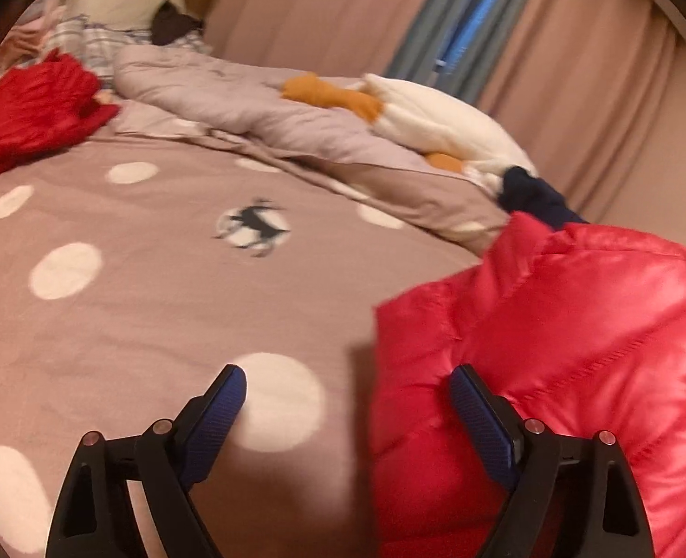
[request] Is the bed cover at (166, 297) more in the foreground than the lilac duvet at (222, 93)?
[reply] Yes.
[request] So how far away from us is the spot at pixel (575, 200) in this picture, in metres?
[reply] Roughly 1.016 m.
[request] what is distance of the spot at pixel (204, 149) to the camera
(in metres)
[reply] The spot at pixel (204, 149) sits about 0.373 m away.
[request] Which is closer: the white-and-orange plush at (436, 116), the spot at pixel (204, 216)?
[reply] The nearer one is the spot at pixel (204, 216).
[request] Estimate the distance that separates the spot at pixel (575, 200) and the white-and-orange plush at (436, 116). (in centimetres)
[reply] Around 105.3 cm.
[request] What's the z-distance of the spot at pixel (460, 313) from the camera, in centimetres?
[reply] Looks like 13.9 cm.
